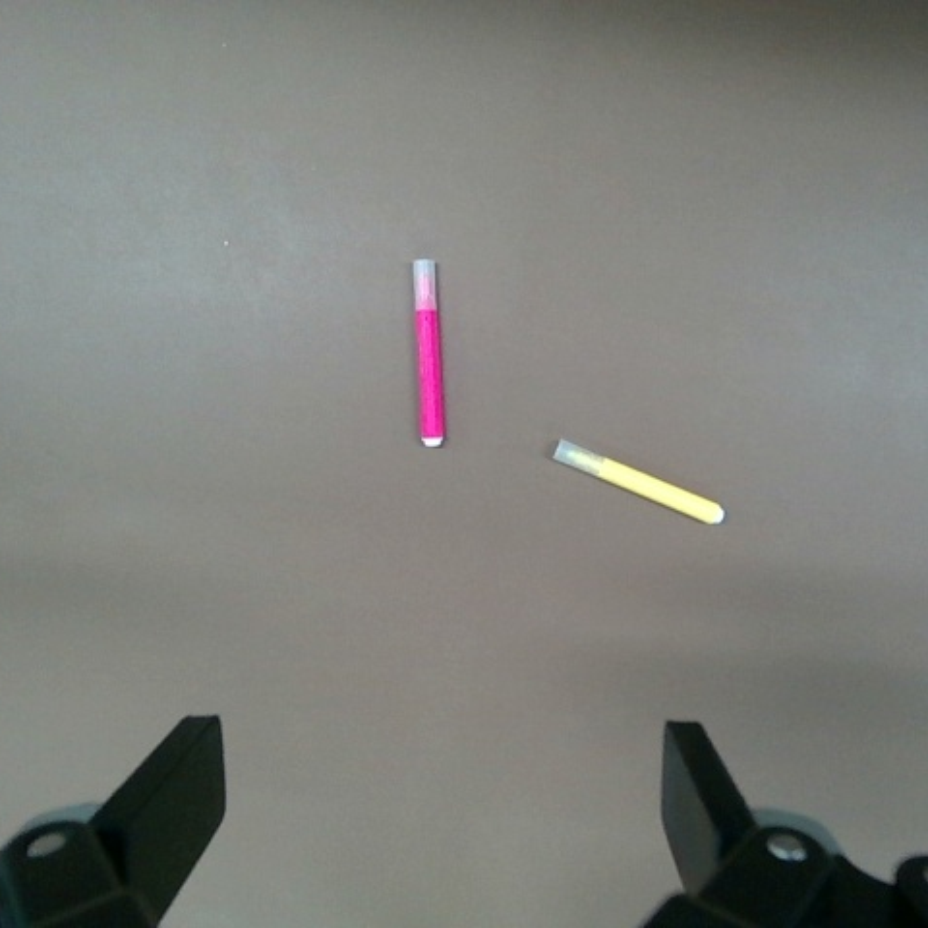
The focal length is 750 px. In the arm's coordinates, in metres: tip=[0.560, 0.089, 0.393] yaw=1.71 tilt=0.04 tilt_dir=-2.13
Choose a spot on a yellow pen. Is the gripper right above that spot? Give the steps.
Yellow pen: at (642, 486)
Going straight down, the gripper lands at: (498, 498)
Gap right in the image ≈ 0.107 m
Gap up in the image ≈ 0.008 m
Image right, in the arm's axes = (cos(yaw), sin(yaw)) = (cos(1.71), sin(1.71)) = (-0.139, 0.990)
Image up, in the arm's axes = (-sin(yaw), cos(yaw)) = (-0.990, -0.139)
Move = gap right × image right + gap up × image up = 0.107 × (-0.139, 0.990) + 0.008 × (-0.990, -0.139) = (-0.023, 0.105) m
Target = tip + move = (0.560, 0.089) + (-0.023, 0.105) = (0.537, 0.194) m
Length of the move = √((-0.023)² + 0.105²) = 0.107 m
Lined up (within 0.02 m)? 0.107 ≥ 0.02, so no
